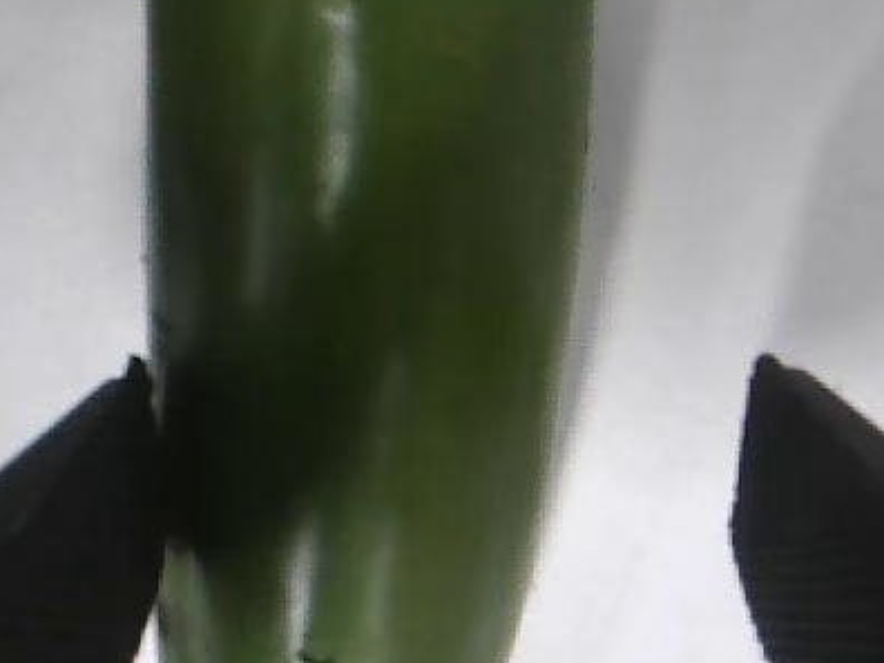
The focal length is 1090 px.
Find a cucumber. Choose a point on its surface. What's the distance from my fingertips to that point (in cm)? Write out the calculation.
Where the fingertips would meet: at (450, 447), depth ≈ 12.1 cm
Cucumber: at (369, 170), depth ≈ 10.0 cm
Ahead = object depth - fingertip depth = 10.0 - 12.1 = -2.1 cm
Right of the fingertips ≈ -0.7 cm
Down from the fingertips ≈ -3.0 cm
Straight-line distance = √(ahead² + right² + down²) = √((-2.1)² + (-0.7)² + (-3.0)²) = 3.7 cm
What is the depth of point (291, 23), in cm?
9.7
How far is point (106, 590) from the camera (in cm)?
10.2
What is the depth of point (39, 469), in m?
0.10
